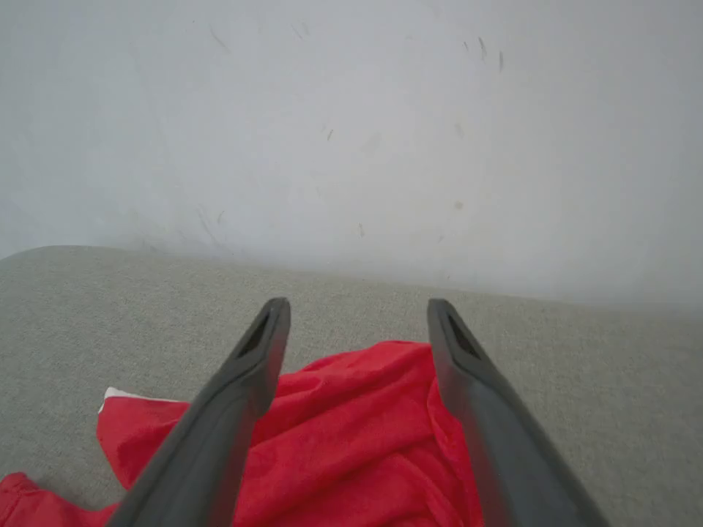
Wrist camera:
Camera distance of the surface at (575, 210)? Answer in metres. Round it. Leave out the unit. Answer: 0.37
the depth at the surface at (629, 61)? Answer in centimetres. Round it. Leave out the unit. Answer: 28
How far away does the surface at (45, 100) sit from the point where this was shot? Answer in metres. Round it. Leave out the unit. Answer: 0.51
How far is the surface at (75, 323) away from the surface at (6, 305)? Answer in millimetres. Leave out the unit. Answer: 123
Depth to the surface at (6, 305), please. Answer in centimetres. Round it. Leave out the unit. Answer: 41
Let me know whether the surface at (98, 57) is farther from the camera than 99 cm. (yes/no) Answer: no
